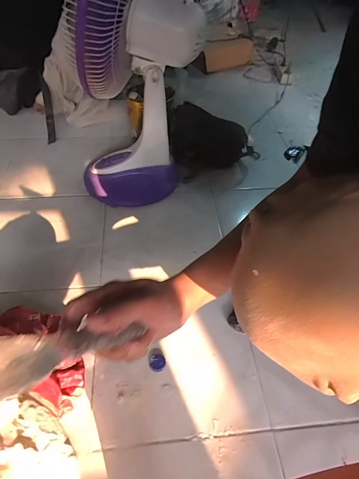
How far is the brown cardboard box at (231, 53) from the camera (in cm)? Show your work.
Opposite edges: (204, 58), (253, 50)
Physical size ~ 23.3 cm
Size in the image = sqrt((253 - 204)**2 + (58 - 50)**2) = 50 px
Focal length ~ 300 px
Depth = focal length * physical size / size in the image = 300 * 23.3 / 50 = 139.8 cm
